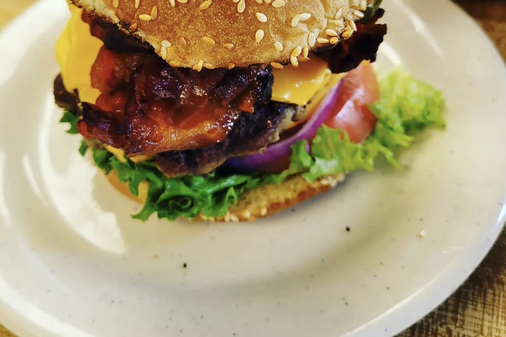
> From the camera, how far is the green leaf lettuce? I need it in cm. Leave out the unit.
26.9
> Distance of the yellow american cheese at 89,47 from the lens? I need it in cm. Leave out the unit.
27.7
> Camera-to-red onion slice at 286,143 range? I need it in cm. Leave out the unit.
27.6
